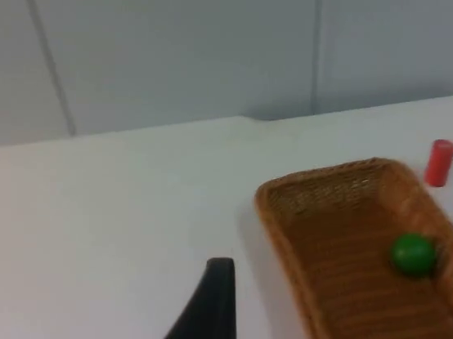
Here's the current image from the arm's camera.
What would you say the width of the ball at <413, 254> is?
4.8 cm

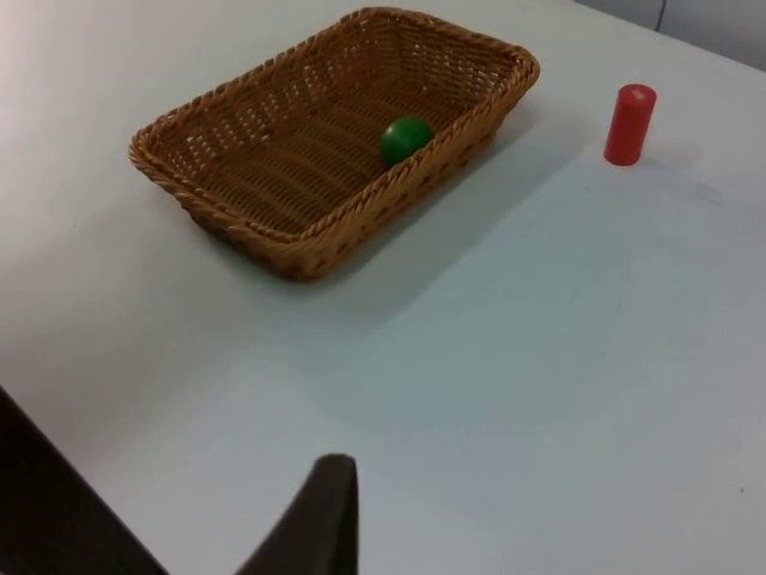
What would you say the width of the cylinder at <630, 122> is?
3.0 cm

